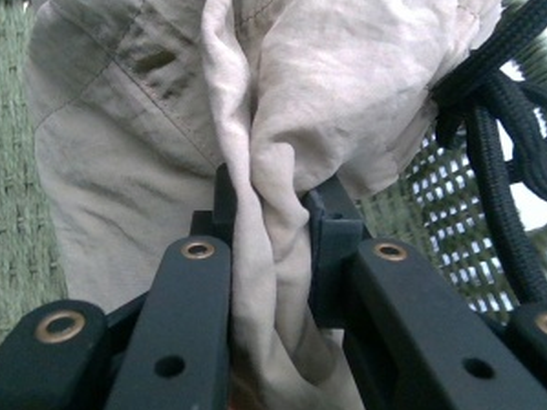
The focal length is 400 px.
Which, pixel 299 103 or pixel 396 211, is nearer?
pixel 299 103

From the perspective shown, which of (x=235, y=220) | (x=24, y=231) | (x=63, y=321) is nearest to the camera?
(x=63, y=321)

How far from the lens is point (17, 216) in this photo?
0.200 meters

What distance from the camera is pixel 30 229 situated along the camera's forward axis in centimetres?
19.9

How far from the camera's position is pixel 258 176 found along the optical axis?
0.089 m

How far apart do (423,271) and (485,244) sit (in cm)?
15.2

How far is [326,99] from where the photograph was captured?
8.9 cm

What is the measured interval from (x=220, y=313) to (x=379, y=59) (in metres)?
0.067

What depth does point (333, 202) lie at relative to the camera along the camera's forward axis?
0.300 feet

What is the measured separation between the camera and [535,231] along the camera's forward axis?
17.4 centimetres

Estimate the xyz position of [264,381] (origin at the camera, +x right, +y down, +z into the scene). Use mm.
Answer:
(-2, 34, 76)

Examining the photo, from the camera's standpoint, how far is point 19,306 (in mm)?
186

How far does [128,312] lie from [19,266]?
158 millimetres

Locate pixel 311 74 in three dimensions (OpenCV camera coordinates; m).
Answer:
(0.008, -0.030, 0.090)

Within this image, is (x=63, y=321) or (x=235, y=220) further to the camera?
(x=235, y=220)

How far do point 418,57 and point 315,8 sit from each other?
0.027m

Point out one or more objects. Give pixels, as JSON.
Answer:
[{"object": "black cord", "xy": [498, 193]}]

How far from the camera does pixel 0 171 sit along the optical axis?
20.7cm
